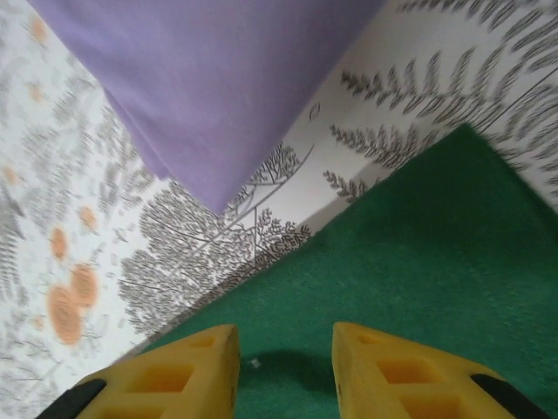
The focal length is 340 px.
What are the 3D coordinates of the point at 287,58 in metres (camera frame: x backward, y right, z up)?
(-0.104, 0.002, 0.047)

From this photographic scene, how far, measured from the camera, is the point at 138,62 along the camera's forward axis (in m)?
0.138

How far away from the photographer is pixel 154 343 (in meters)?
0.203

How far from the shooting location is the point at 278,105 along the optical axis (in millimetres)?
113

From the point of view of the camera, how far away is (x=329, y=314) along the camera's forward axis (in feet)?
0.455

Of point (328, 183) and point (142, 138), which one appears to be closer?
point (328, 183)

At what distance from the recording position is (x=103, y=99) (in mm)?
201

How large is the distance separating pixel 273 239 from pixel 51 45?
0.202 meters

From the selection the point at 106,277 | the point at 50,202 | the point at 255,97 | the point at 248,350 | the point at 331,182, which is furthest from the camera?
the point at 50,202

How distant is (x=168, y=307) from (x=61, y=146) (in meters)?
0.135

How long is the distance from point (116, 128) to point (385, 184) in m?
0.158

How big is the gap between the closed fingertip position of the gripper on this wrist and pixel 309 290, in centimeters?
4.9

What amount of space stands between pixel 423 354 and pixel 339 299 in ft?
0.215

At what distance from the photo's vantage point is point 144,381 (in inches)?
2.66

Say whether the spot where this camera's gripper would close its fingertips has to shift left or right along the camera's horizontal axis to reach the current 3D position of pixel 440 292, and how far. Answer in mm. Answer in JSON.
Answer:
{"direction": "right", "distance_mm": 55}

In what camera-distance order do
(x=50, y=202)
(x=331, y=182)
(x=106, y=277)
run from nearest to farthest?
1. (x=331, y=182)
2. (x=106, y=277)
3. (x=50, y=202)

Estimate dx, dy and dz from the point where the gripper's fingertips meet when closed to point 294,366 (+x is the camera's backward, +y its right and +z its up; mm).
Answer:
(-55, 4, -33)

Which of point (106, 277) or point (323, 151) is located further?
point (106, 277)

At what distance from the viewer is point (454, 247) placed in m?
0.115

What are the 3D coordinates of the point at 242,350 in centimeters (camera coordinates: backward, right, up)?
(-16.1, -1.8, -6.7)

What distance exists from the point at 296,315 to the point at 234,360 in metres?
0.062

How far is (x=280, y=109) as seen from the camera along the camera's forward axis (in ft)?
0.376

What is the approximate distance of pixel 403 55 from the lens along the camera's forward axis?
0.117 meters

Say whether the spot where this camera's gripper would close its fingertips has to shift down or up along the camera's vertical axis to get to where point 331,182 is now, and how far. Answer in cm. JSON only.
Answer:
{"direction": "up", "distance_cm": 4.6}

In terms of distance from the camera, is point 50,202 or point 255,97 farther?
point 50,202

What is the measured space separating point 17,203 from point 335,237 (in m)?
0.269

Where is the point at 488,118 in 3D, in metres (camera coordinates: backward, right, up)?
(-0.107, 0.066, 0.029)
